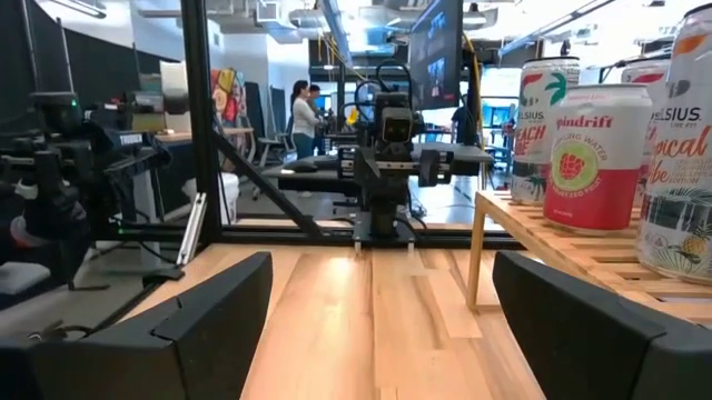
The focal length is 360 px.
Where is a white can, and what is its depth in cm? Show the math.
Pixel: (675, 211)
Endpoints: (674, 41), (674, 275)
Size in pixels = 275 - 41 = 234 px
Physical size ≈ 14.1 cm
Distance from the camera = focal length · physical size / size in pixels = 360 · 14.1 / 234 = 21.7 cm
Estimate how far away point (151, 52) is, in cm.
381.2
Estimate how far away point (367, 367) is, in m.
0.388
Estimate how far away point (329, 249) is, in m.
0.733
